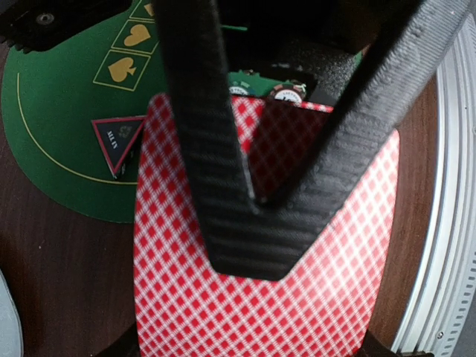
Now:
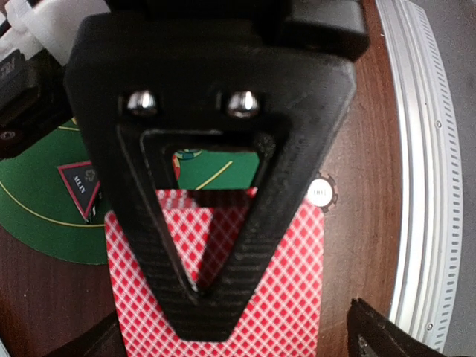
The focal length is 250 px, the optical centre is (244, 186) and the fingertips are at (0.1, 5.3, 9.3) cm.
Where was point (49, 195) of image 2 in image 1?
[80, 149]
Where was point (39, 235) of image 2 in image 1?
[64, 189]
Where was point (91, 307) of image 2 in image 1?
[107, 266]
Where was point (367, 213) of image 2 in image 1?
[398, 206]
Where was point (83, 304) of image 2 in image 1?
[98, 262]
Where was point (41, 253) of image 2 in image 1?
[63, 206]
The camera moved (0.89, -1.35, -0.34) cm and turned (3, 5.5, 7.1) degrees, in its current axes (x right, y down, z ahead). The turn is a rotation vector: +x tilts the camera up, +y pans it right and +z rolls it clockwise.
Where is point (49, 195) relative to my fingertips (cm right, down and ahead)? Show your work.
Match in image 1: (80, 149)
Lens distortion: too large to triangulate
Depth by eye ~ 20.2 cm
Right of the camera ~ -19.9 cm
Down from the camera ~ 0.9 cm
Offset = (right, down, depth) - fingertips = (-19.9, 0.9, 20.2) - (0.1, 5.3, 9.3) = (-20.0, -4.4, 10.9) cm
Between the fingers? no
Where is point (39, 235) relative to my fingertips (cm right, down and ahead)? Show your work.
Match in image 1: (64, 189)
Lens distortion: too large to triangulate
Depth by eye ~ 19.5 cm
Right of the camera ~ -21.1 cm
Down from the camera ~ 5.1 cm
Offset = (right, down, depth) - fingertips = (-21.1, 5.1, 19.5) - (0.1, 5.3, 9.3) = (-21.2, -0.2, 10.2) cm
Between the fingers? no
